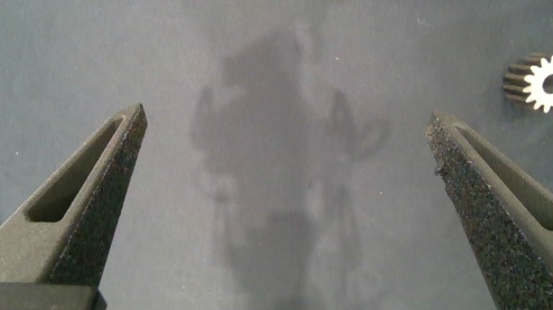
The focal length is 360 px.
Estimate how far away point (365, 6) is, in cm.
27.9
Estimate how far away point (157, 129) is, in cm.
30.7
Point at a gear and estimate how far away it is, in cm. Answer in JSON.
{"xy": [533, 75], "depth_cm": 26.1}
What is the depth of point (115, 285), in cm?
34.5
